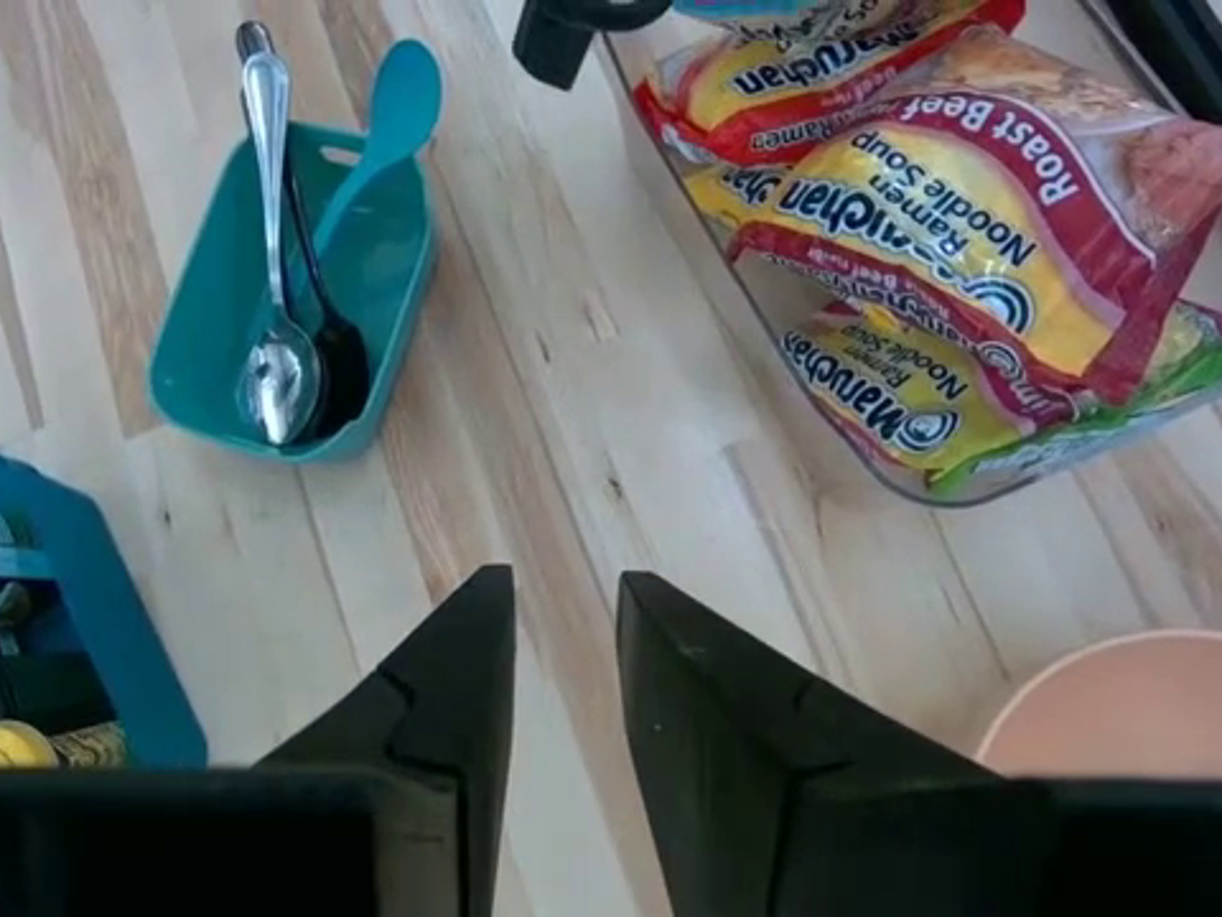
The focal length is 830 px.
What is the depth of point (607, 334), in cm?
40.6
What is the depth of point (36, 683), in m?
0.357
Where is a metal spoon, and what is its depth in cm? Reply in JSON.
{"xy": [278, 385], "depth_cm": 40.4}
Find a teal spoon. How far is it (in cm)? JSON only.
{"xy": [403, 113], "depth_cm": 36.2}
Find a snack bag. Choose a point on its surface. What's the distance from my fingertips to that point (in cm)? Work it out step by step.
Where the fingertips would meet: at (571, 601), depth ≈ 10.9 cm
Snack bag: at (1004, 205), depth ≈ 25.6 cm
Ahead = object depth − fingertip depth = 25.6 − 10.9 = 14.7 cm
Right of the fingertips ≈ 15.0 cm
Down from the fingertips ≈ -9.9 cm
Distance = √(ahead² + right² + down²) = √(14.7² + 15.0² + (-9.9)²) = 23.2 cm
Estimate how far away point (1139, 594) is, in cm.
34.4
